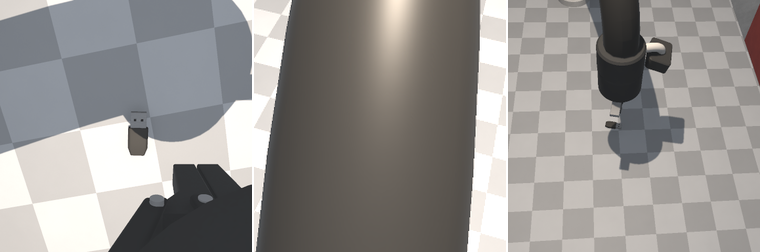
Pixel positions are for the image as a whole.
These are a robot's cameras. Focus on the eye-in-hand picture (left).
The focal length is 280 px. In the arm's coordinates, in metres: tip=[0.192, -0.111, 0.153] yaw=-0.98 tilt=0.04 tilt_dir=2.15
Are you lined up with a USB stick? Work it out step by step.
USB stick: at (138, 134)
Spot straight below the gripper: (169, 117)
Gap right in the picture ≈ -0.024 m
Gap up in the picture ≈ -0.012 m
Picture right, in the arm's axes = (cos(yaw), sin(yaw)) = (cos(-0.98), sin(-0.98)) = (0.557, -0.830)
Picture up, in the arm's axes = (-sin(yaw), cos(yaw)) = (0.830, 0.557)
Move = gap right × picture right + gap up × picture up = -0.024 × (0.557, -0.830) + (-0.012) × (0.830, 0.557) = (-0.023, 0.013) m
Target = tip + move = (0.192, -0.111) + (-0.023, 0.013) = (0.169, -0.098) m
Distance to move = √((-0.023)² + 0.013²) = 0.026 m
Lined up (within 0.02 m)? 0.026 ≥ 0.02, so no
